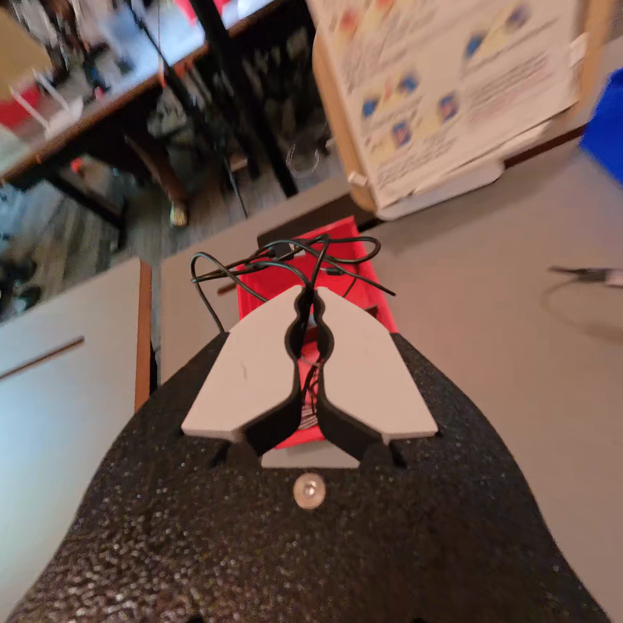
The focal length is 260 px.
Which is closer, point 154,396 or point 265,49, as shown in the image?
point 154,396

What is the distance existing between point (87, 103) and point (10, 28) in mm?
275

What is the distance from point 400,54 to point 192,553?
1.474 ft

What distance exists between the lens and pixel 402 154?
36.4cm

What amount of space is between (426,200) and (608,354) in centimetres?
35.0

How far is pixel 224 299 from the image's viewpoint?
0.566 m

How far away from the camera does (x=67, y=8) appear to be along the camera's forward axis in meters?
1.414

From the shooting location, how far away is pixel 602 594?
264 millimetres

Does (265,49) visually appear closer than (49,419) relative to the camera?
No

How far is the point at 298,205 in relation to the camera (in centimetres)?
60.0

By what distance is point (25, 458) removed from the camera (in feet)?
1.693

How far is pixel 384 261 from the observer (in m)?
0.479

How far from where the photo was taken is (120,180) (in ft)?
7.806

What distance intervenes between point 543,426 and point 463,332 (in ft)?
0.475

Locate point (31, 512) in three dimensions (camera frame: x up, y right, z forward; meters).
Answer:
(-0.357, -0.497, 0.464)

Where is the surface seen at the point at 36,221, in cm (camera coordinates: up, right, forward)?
(90.3, -275.5, 262.2)

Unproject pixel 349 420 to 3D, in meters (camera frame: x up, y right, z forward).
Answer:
(-0.028, 0.010, 0.067)

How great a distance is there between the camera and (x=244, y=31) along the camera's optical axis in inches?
46.30

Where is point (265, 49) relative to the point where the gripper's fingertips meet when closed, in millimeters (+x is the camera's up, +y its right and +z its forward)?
(1257, -222, 1123)

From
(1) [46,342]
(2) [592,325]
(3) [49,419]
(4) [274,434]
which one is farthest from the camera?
(1) [46,342]

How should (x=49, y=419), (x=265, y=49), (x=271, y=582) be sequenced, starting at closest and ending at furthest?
(x=271, y=582) < (x=49, y=419) < (x=265, y=49)

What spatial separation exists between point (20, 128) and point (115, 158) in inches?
16.97

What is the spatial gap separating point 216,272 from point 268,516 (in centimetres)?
22.4

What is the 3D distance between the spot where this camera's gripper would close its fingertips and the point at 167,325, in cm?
55.3

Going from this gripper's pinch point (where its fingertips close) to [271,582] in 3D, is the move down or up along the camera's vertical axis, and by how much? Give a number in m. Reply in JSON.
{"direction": "down", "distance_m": 0.051}

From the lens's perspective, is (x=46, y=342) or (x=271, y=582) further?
(x=46, y=342)

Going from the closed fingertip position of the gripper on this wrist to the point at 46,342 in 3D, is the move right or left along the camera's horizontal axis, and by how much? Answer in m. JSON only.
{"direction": "left", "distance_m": 0.638}
